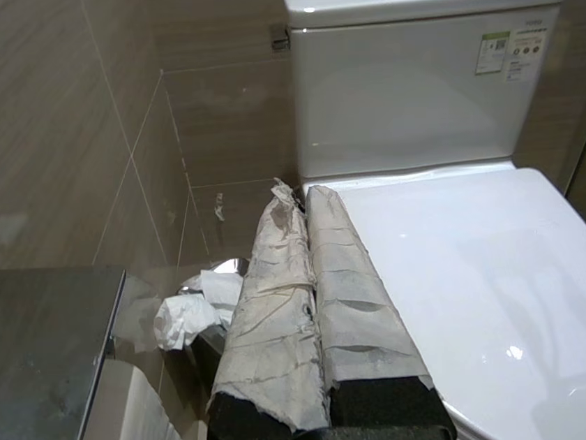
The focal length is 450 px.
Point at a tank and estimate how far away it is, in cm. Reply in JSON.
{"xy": [418, 59], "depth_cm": 71.6}
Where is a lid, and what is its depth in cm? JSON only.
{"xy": [520, 306], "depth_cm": 57.1}
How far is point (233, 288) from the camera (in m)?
0.85
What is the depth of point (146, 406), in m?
0.39
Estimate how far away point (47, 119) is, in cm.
45.3
